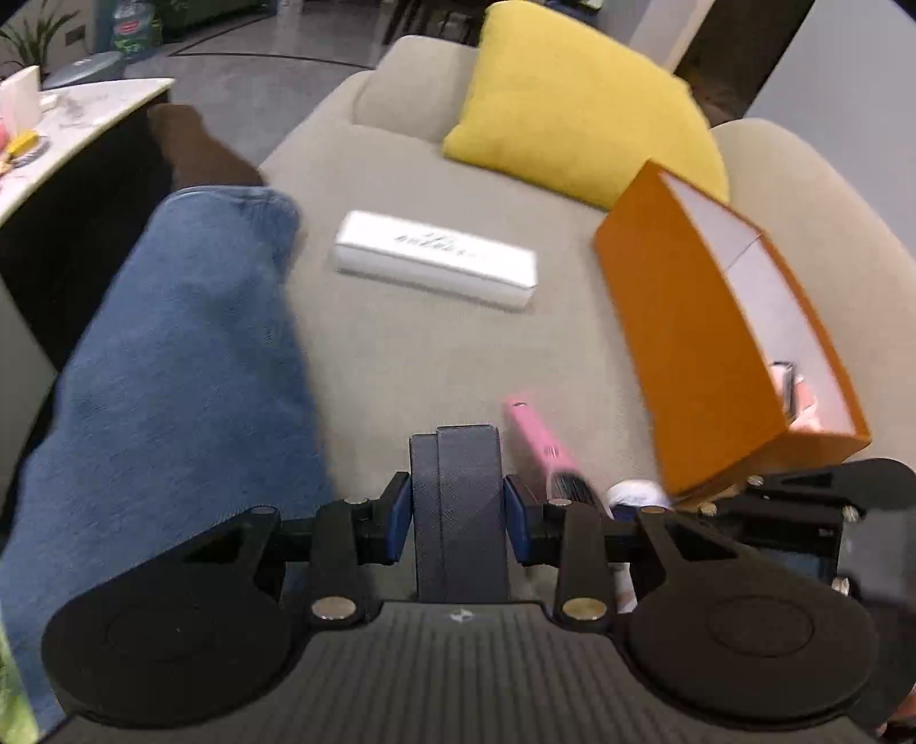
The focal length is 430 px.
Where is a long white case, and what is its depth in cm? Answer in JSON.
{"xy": [434, 258], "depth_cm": 29.1}
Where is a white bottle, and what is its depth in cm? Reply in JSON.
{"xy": [634, 495], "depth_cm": 23.1}
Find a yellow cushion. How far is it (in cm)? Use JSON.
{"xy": [577, 97], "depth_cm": 41.4}
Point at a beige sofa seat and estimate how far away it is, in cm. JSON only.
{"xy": [434, 348], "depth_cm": 27.6}
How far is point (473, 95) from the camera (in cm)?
41.6
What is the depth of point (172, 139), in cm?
30.2
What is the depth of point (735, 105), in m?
1.870
